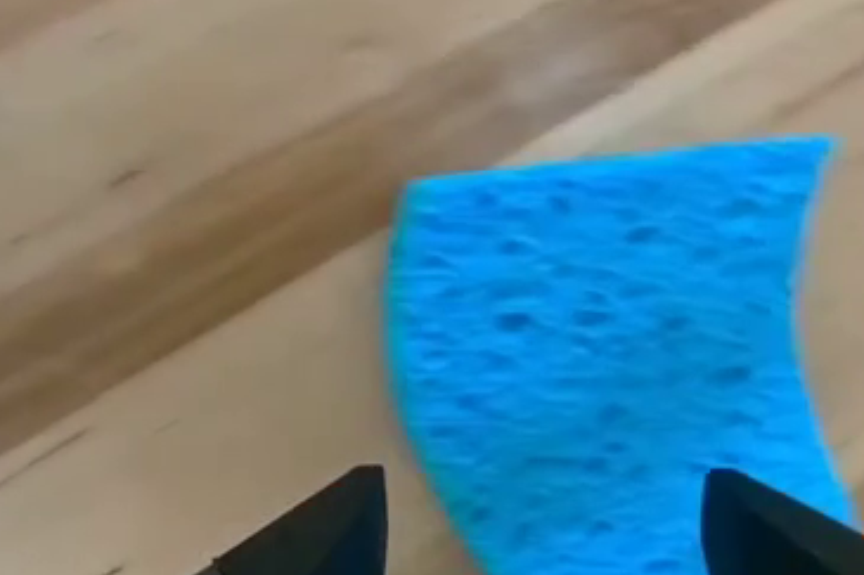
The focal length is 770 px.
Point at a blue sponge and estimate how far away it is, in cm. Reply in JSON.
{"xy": [595, 356], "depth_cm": 11.7}
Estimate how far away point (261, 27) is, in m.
0.10
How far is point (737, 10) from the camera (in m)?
0.12
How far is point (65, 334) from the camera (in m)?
0.11
